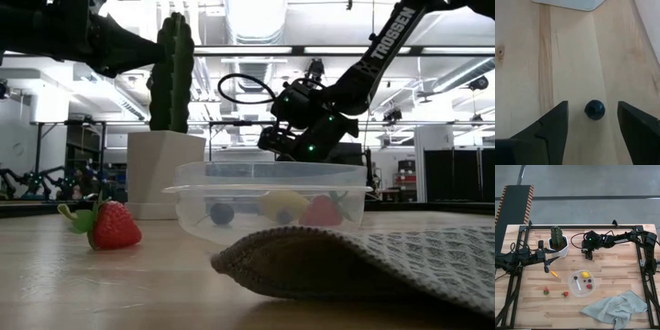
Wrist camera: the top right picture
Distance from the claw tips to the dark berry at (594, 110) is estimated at 0.006 m.
